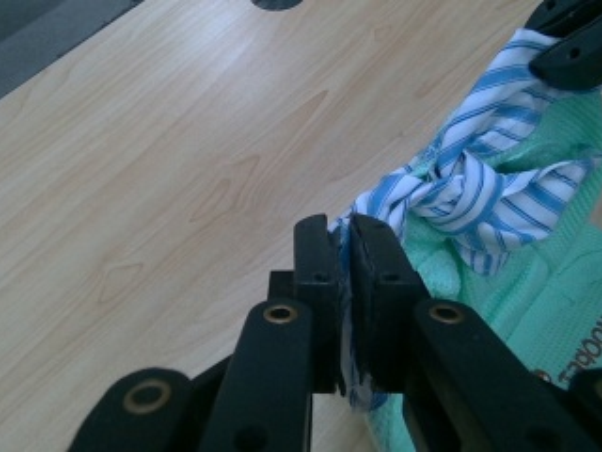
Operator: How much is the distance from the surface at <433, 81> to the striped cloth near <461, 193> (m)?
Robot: around 0.219 m
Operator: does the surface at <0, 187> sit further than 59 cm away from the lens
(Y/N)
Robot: N
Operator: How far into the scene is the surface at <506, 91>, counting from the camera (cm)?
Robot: around 11.0 cm
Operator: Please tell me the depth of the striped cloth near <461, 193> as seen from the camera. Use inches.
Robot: around 4.0 in
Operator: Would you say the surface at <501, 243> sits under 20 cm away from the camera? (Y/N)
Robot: Y
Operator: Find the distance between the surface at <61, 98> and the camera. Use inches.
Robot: around 11.7 in
